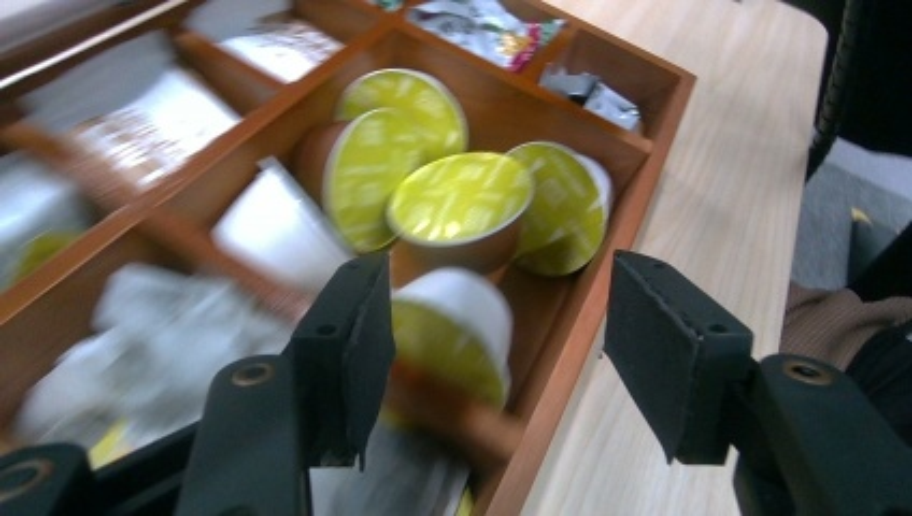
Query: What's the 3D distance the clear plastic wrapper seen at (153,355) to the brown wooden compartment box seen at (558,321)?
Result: 12.6 cm.
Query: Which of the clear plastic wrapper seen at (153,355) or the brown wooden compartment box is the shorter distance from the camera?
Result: The clear plastic wrapper.
